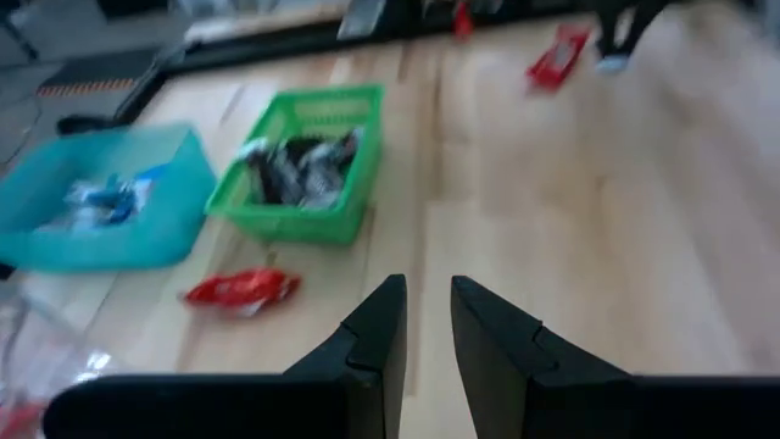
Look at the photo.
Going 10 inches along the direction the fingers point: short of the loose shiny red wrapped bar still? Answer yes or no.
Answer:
No.
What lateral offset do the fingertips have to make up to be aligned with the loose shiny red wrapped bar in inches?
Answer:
Left by 4.7 inches.
